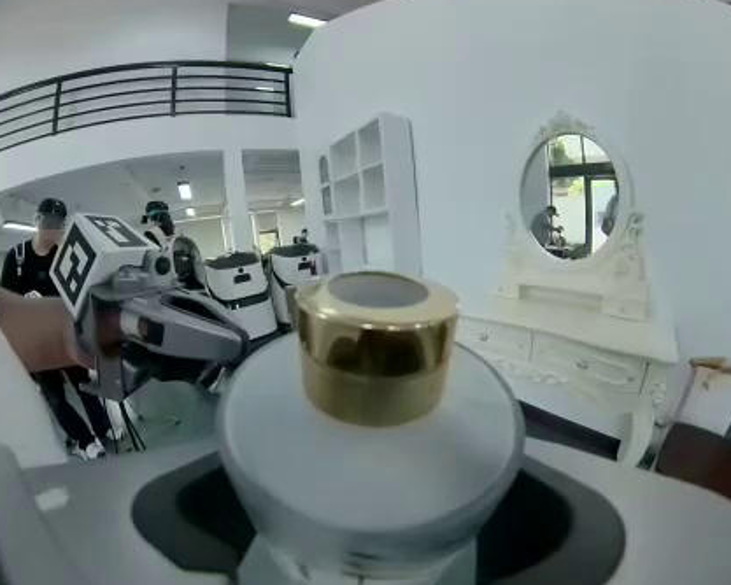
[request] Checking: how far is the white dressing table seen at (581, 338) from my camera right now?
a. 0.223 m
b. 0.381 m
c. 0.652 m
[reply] c. 0.652 m
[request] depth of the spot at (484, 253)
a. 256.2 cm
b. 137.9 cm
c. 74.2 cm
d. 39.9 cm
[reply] b. 137.9 cm
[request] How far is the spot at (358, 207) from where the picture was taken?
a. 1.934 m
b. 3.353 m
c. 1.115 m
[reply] a. 1.934 m
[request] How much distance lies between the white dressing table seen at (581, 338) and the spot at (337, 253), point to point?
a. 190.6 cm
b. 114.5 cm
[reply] a. 190.6 cm
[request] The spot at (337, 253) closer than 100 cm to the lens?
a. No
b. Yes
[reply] a. No
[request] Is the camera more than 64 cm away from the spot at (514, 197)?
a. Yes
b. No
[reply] a. Yes
